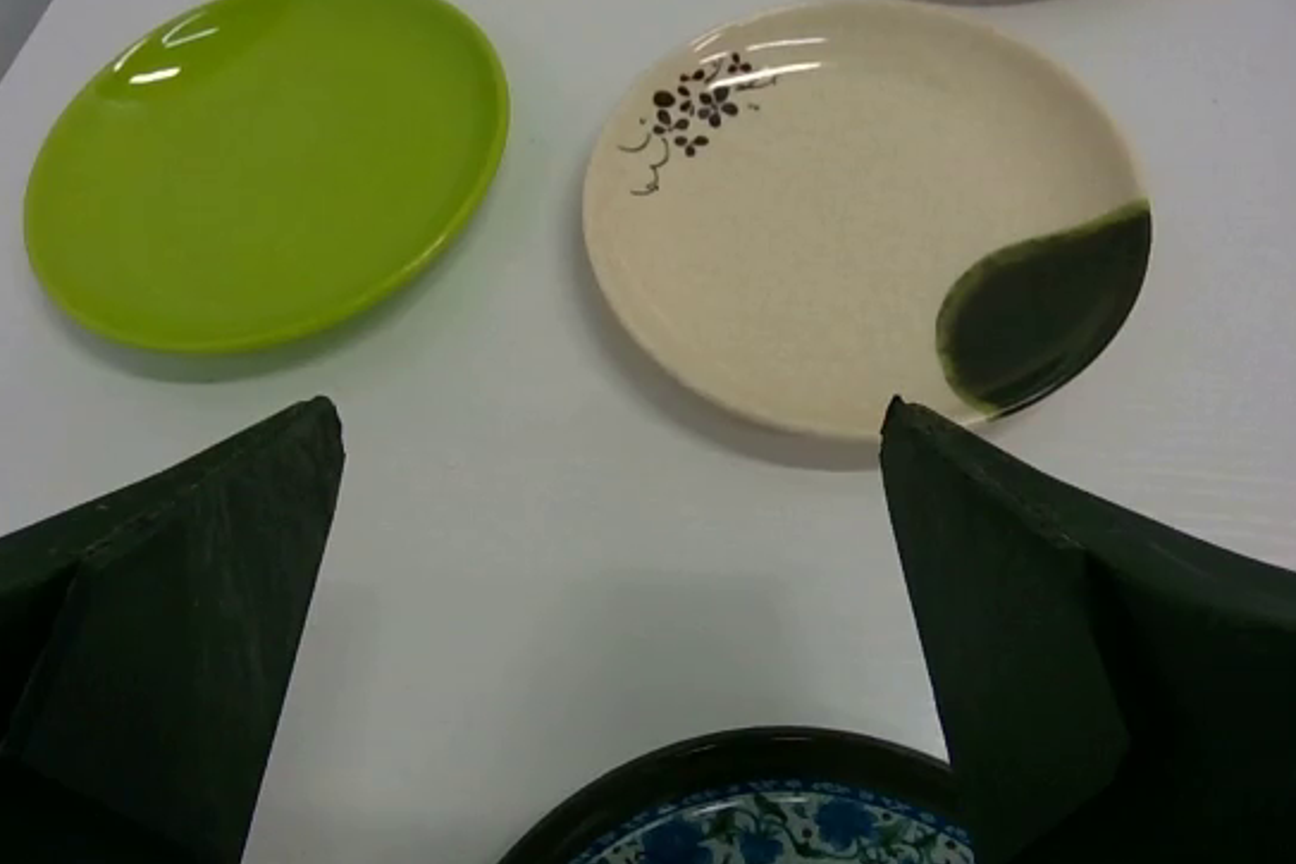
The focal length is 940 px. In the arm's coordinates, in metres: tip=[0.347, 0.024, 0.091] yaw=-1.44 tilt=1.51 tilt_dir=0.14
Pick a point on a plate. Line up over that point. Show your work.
Plate: pixel (282, 153)
Where the gripper would land: (651, 605)
Error right in the picture ≈ -0.117 m
Error up in the picture ≈ 0.146 m
Picture right, in the arm's axes = (cos(yaw), sin(yaw)) = (cos(-1.44), sin(-1.44)) = (0.130, -0.991)
Picture up, in the arm's axes = (-sin(yaw), cos(yaw)) = (0.991, 0.130)
Move = error right × picture right + error up × picture up = -0.117 × (0.130, -0.991) + 0.146 × (0.991, 0.130) = (0.129, 0.135) m
New position = tip + move = (0.347, 0.024) + (0.129, 0.135) = (0.476, 0.159) m
Distance to move = √(0.129² + 0.135²) = 0.187 m
Lined up before moving (within 0.02 m)? 0.187 ≥ 0.02, so no
